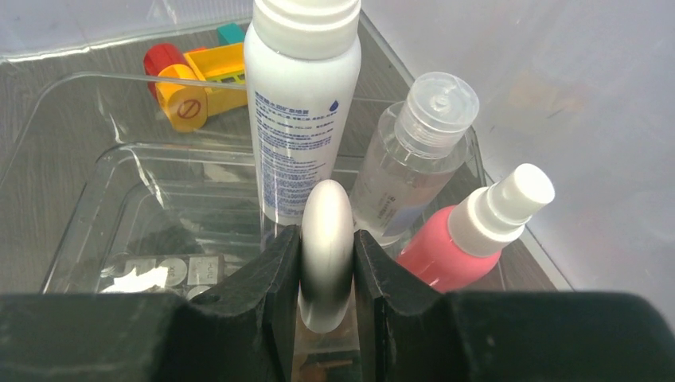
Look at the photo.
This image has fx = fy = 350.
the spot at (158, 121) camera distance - 37.2 cm
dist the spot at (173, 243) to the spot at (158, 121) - 14.5 cm
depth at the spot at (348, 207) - 12.7 cm
